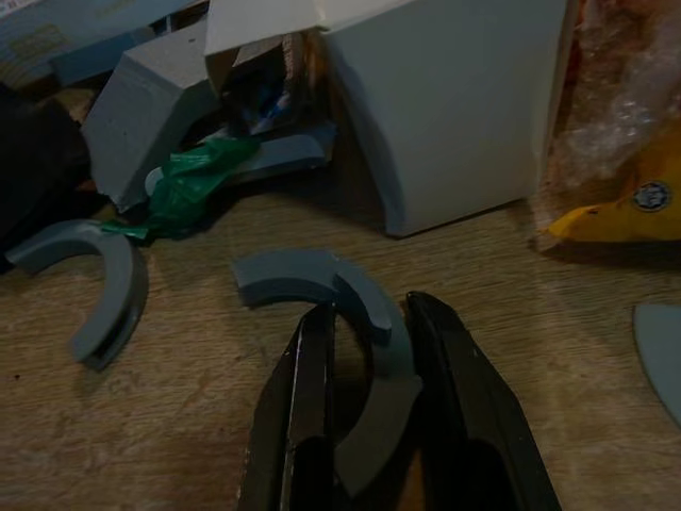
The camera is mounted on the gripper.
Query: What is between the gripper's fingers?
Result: A curved grey piece
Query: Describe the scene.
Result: A dark two-fingered gripper reaches over a wooden surface in dim light, with a curved grey piece between its fingers. Another curved grey piece lies nearby. Boxes, a scrap of green plastic, clear plastic wrapping and a yellow package are farther back.
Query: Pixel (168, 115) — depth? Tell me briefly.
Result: About 13.0 cm.
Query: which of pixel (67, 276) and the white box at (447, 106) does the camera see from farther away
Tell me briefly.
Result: Pixel (67, 276).
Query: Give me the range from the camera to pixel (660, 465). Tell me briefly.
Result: Around 8.5 cm.
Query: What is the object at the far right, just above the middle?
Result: It is a yellow package with a small dark round emblem on it.
